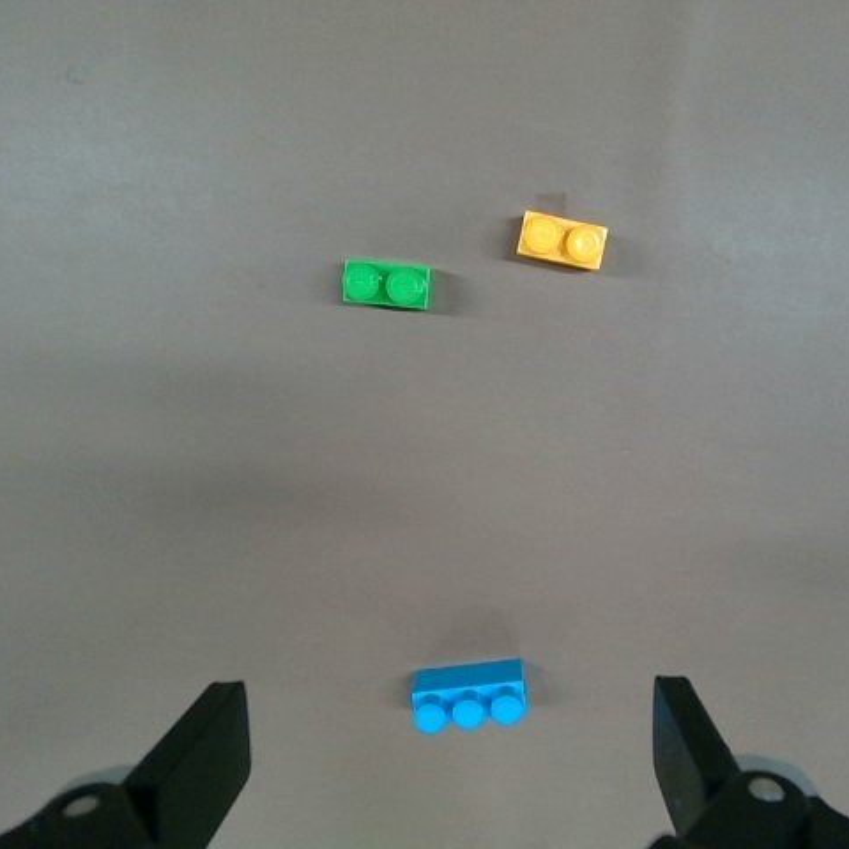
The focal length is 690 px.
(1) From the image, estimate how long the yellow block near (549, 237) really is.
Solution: Around 2.5 inches, longest side.
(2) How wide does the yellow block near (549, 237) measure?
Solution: It measures about 1.3 inches.
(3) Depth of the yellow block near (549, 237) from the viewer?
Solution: That's 19.4 inches.
